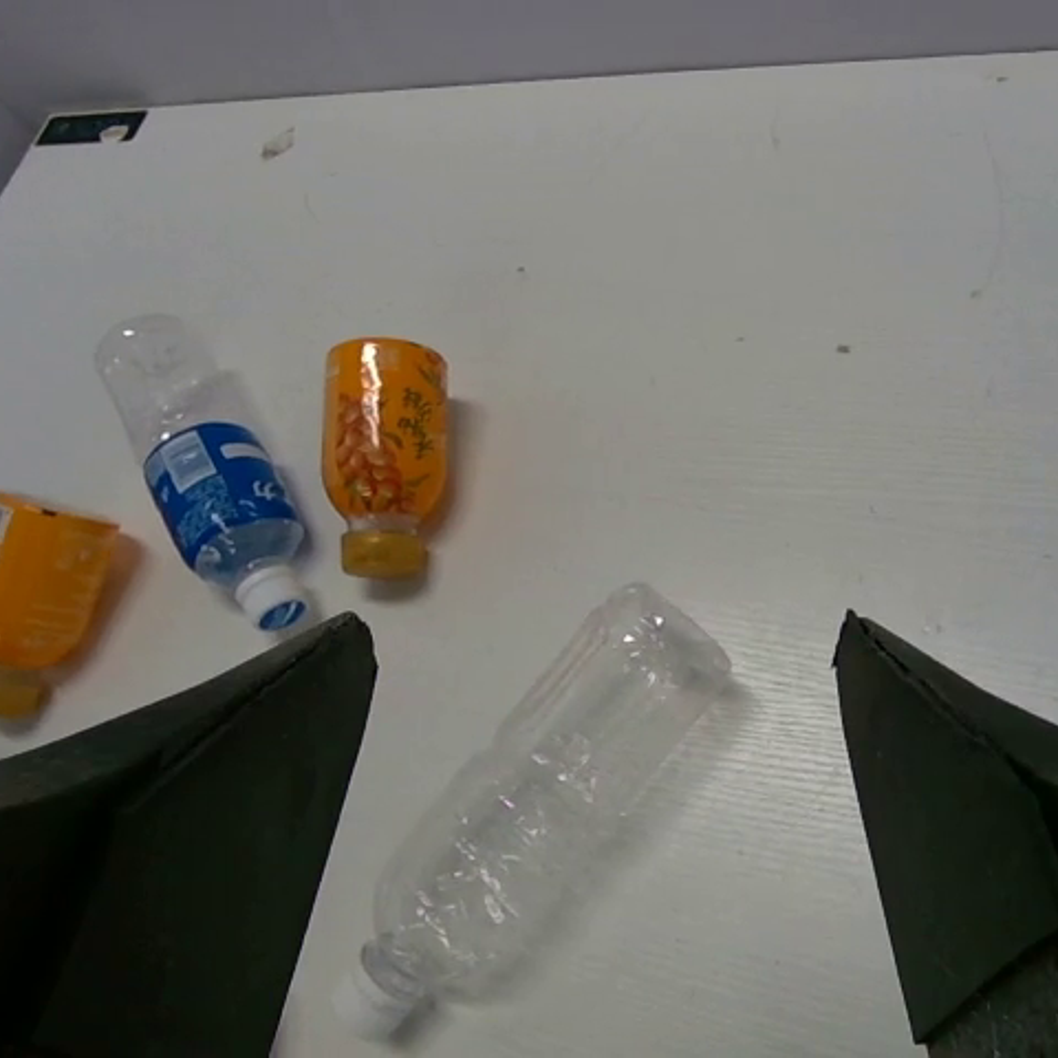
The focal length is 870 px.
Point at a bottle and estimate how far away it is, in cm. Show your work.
Location: (470, 891)
Opposite edges: (459, 774), (579, 871)
Apparent span = sqrt((579 - 459)^2 + (871 - 774)^2) = 154 px
Actual span ≈ 7.4 cm
Distance = focal length * actual span / apparent span = 870 * 7.4 / 154 = 41.8 cm
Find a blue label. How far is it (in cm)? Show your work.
Location: (210, 474)
Opposite edges: (162, 511), (270, 461)
Apparent span = sqrt((270 - 162)^2 + (511 - 461)^2) = 119 px
Actual span ≈ 5.9 cm
Distance = focal length * actual span / apparent span = 870 * 5.9 / 119 = 43.1 cm
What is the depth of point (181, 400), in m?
0.518
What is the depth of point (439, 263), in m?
0.553
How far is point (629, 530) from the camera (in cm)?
44.1
